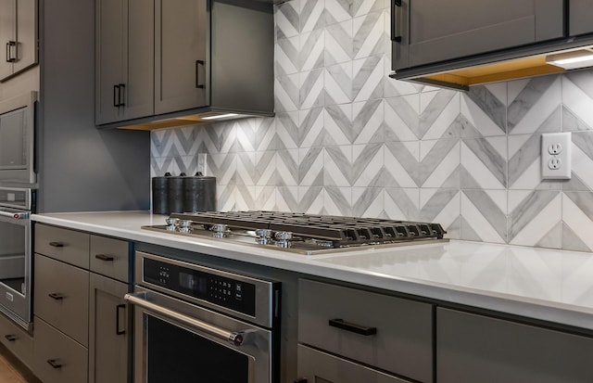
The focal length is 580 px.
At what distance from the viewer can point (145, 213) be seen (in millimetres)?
3041

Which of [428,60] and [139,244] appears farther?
[139,244]

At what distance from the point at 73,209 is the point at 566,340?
2.73 metres

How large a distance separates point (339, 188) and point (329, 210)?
0.10 metres

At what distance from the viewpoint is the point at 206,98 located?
228cm

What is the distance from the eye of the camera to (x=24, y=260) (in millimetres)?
2947

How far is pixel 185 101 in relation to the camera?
2396mm

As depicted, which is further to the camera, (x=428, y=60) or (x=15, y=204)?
(x=15, y=204)

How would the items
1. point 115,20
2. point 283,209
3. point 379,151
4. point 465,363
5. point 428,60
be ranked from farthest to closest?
point 115,20 → point 283,209 → point 379,151 → point 428,60 → point 465,363

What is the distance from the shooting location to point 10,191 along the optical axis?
3.15 meters

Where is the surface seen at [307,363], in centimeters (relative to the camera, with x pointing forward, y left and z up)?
(132, -2, -39)

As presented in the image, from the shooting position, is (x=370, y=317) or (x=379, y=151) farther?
(x=379, y=151)

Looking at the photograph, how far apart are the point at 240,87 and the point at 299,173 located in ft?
1.39

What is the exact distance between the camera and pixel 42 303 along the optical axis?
2.80 metres

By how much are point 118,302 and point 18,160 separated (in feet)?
4.59

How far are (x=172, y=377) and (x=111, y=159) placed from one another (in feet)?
5.59

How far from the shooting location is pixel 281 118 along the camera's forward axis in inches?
96.2

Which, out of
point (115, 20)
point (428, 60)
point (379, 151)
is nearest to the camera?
point (428, 60)

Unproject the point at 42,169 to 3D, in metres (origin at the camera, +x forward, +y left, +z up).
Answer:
(2.96, 1.30, 0.11)

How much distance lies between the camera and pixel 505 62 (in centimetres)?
139

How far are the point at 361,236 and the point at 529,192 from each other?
0.49m

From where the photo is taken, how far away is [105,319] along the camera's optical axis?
2236 millimetres

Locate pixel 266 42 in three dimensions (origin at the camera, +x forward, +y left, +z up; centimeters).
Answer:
(247, 13, 63)
